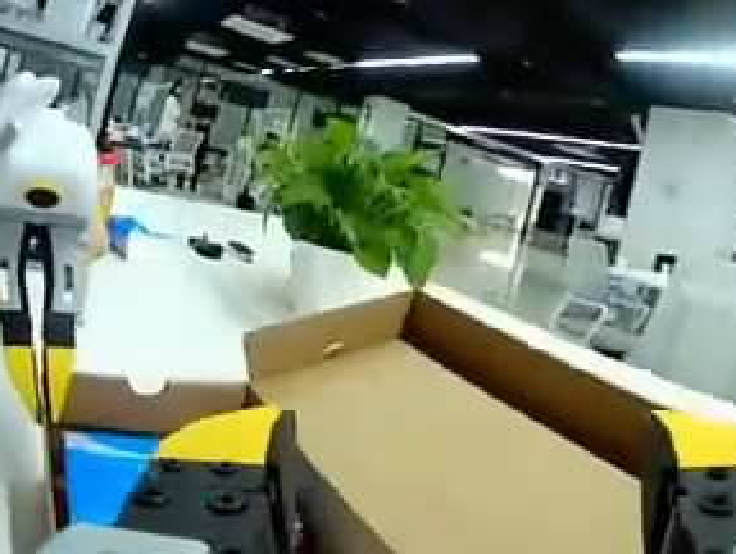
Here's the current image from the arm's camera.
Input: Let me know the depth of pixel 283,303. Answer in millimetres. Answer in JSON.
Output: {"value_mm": 937}
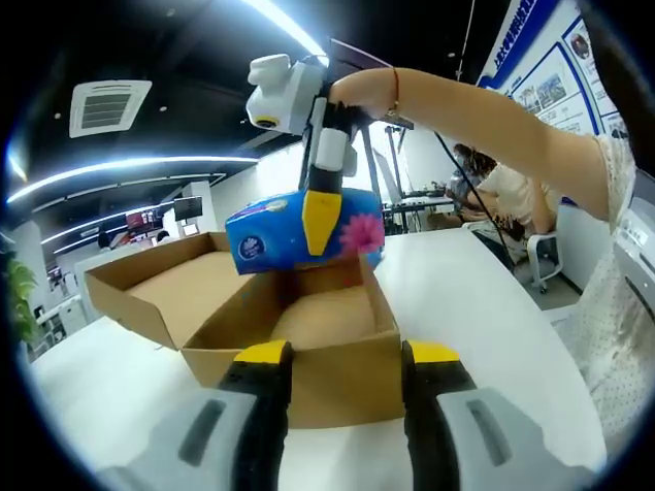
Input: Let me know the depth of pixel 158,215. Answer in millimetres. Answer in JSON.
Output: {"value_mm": 2497}
